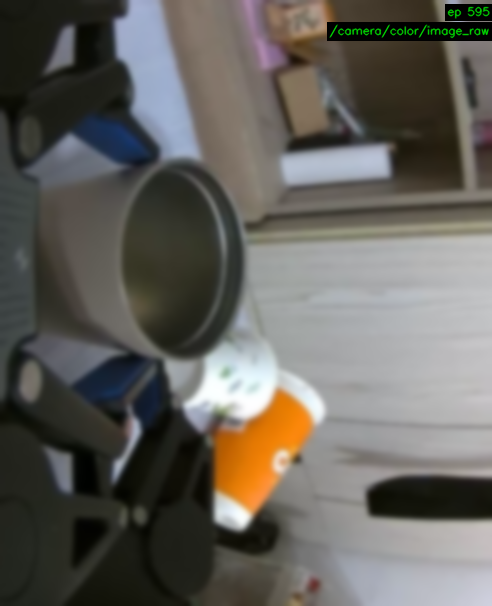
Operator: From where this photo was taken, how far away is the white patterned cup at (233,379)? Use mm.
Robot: about 280 mm
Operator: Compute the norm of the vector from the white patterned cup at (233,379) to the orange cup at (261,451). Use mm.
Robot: about 87 mm
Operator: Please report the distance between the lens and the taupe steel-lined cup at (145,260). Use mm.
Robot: about 169 mm
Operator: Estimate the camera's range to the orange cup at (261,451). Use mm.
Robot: about 326 mm
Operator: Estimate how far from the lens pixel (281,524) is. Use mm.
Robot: about 1184 mm
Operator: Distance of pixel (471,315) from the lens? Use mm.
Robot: about 532 mm
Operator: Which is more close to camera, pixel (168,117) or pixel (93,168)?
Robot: pixel (93,168)
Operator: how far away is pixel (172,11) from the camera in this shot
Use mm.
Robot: about 488 mm
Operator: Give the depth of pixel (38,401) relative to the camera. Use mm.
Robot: about 63 mm
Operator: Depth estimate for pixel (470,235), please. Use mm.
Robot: about 474 mm
